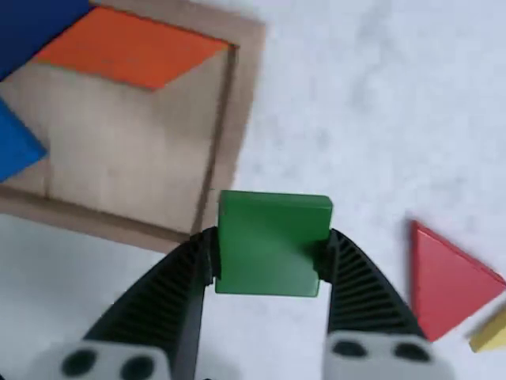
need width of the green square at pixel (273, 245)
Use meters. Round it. Roughly 0.03 meters.
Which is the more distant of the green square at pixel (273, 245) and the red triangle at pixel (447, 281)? The more distant is the red triangle.
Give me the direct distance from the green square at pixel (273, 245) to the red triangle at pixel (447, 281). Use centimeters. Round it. Roughly 12 centimeters in a straight line.
